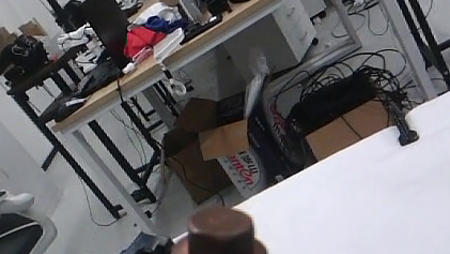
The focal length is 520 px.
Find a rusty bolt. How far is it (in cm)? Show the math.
Pixel: (213, 251)
Edge pixels: (177, 243), (260, 243)
Size in the image = 260 - 177 = 83 px
Actual size: about 1.8 cm
Distance from the camera = focal length * actual size / size in the image = 520 * 1.8 / 83 = 11.3 cm
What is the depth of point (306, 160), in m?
2.13
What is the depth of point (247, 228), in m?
0.11
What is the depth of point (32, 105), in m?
2.69
